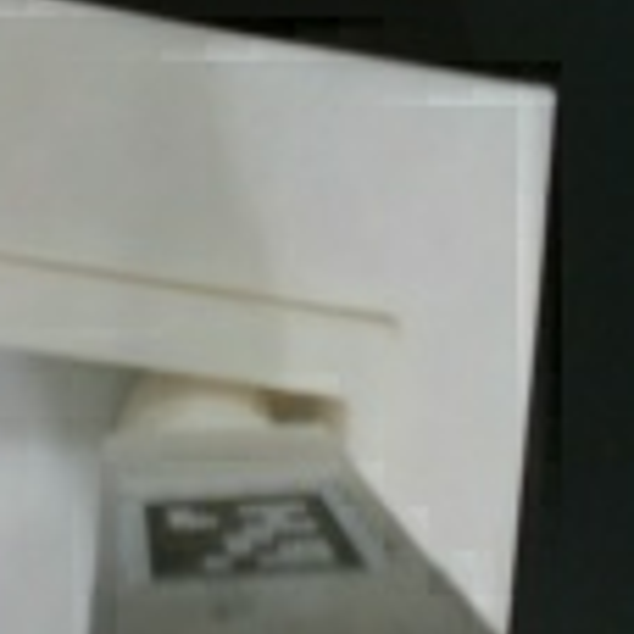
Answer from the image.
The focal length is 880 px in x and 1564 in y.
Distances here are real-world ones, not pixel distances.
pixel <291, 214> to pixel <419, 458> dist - 2.8cm
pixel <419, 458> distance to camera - 13.1cm
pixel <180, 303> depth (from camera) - 12.2cm
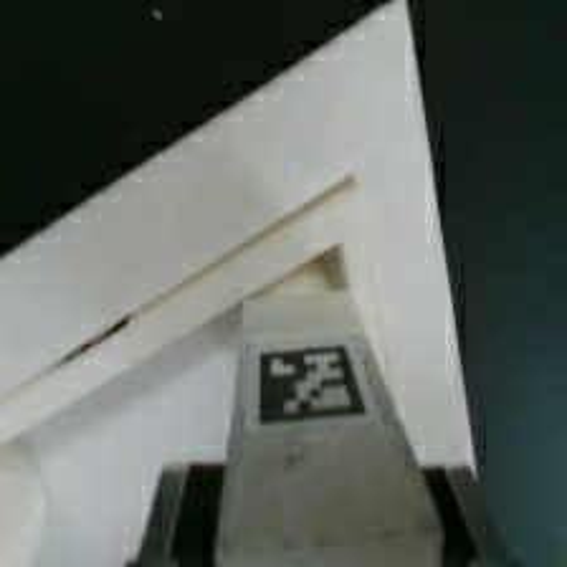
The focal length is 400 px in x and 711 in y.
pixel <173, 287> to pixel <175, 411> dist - 4.3cm
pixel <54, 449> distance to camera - 14.4cm
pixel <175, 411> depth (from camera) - 14.5cm
